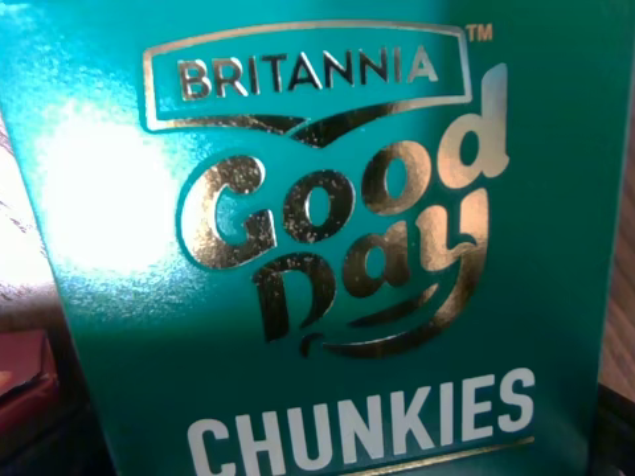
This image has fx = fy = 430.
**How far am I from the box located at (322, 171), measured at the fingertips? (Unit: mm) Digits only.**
56

